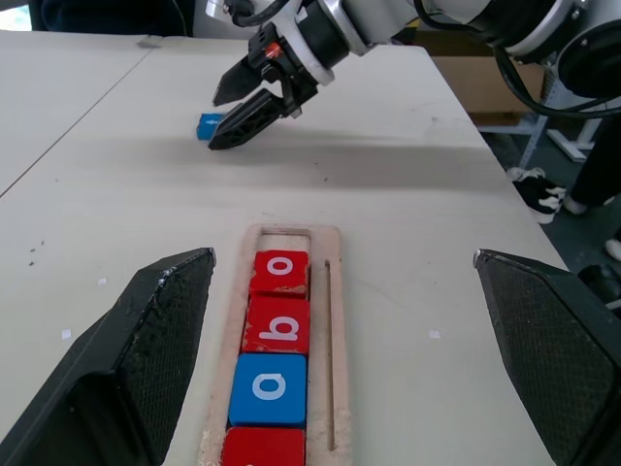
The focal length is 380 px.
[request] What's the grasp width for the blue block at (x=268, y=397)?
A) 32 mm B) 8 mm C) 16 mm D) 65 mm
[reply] A)
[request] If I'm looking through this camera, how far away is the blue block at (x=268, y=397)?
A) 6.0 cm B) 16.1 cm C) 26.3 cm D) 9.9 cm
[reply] B)
